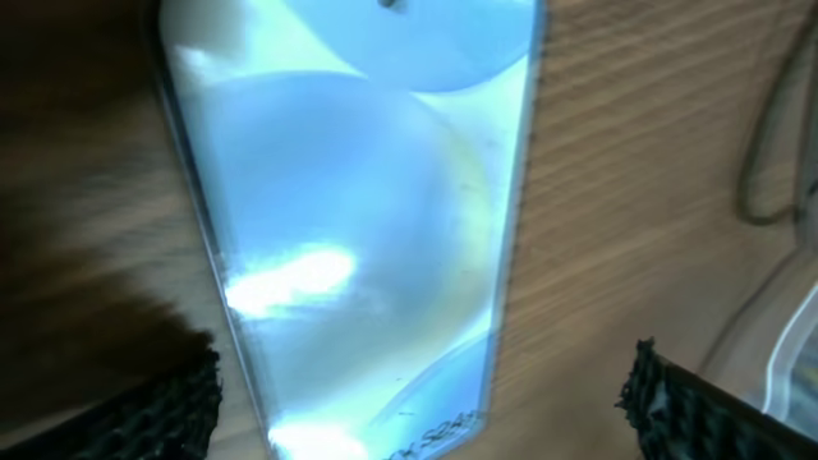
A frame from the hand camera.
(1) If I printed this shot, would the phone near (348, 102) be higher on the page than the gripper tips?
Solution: yes
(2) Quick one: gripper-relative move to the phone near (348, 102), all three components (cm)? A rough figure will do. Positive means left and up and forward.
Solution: [1, 6, 1]
